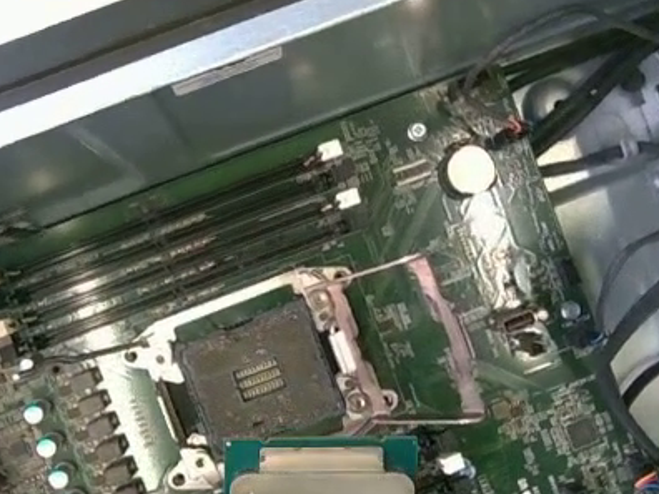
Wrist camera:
What's the distance from my viewpoint to the point at (x=258, y=375)? 274mm
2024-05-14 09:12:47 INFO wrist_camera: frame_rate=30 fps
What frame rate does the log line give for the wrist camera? The log gives a frame rate of 30 fps.
I want to know how far the point at (x=258, y=375) is from the motherboard at (x=535, y=433). 122mm
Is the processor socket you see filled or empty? The socket is empty, with its contact area exposed.
Camera-to-surface at (x=545, y=481) range? 288mm
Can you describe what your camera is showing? I see the inside of a computer case with a green motherboard, an exposed processor socket, long dark memory slots, black cables and a chip with a metal lid at the bottom edge.
Could you estimate how far the motherboard at (x=535, y=433) is from the camera? 288mm
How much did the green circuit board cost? I can't tell its price from the photo.
